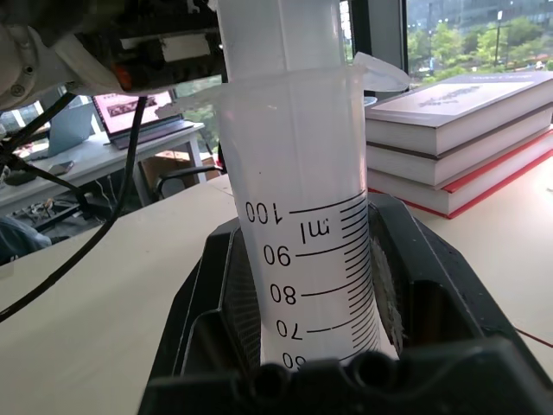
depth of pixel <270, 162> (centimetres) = 7
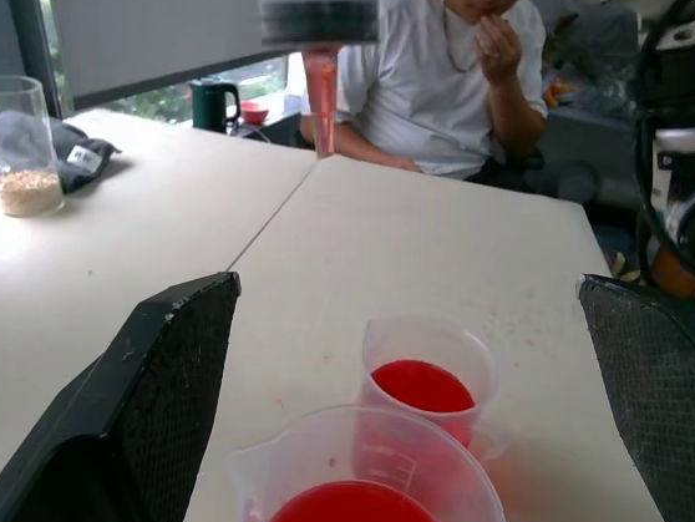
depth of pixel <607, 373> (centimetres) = 9
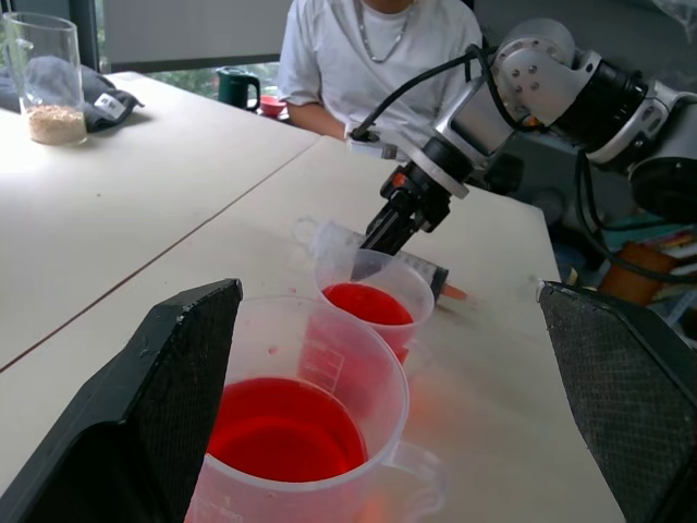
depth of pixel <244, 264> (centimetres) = 38
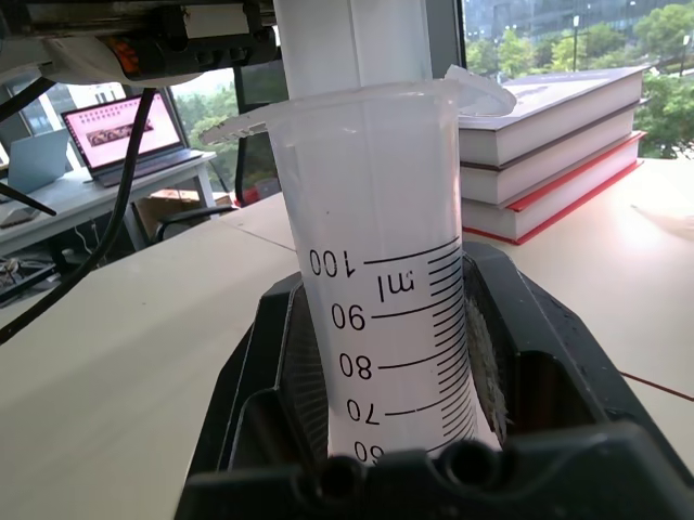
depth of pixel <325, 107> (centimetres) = 7
